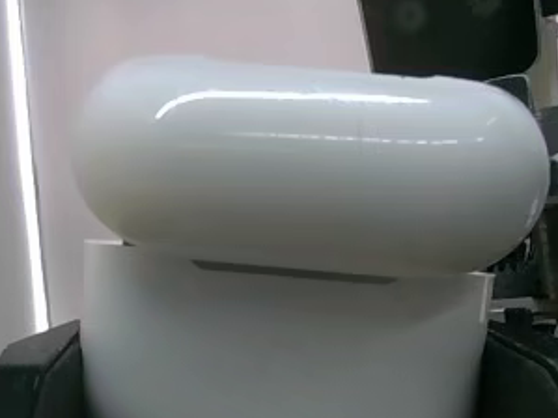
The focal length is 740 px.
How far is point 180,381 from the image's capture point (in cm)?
8.7

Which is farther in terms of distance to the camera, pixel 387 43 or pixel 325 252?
pixel 387 43

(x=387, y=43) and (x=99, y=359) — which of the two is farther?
(x=387, y=43)

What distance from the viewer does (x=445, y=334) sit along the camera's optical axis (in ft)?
0.287

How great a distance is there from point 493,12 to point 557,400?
0.439 feet

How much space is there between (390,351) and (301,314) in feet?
0.037

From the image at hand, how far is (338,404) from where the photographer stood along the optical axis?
88 millimetres

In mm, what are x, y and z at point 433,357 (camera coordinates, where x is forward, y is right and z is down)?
(87, 18, 18)

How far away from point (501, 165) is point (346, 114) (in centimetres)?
1.6

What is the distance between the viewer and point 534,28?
18.7cm

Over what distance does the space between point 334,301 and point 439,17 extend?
0.125 meters

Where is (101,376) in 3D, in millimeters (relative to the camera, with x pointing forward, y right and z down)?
(89, -22, 21)

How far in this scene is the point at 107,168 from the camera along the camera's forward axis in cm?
7.5

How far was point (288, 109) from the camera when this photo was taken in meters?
0.076

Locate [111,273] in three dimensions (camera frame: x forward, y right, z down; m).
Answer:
(0.088, -0.020, 0.008)

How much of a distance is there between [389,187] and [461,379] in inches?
1.13

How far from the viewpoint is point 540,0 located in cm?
18.7

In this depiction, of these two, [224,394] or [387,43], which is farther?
[387,43]

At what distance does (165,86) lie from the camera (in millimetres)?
76

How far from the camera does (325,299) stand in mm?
87
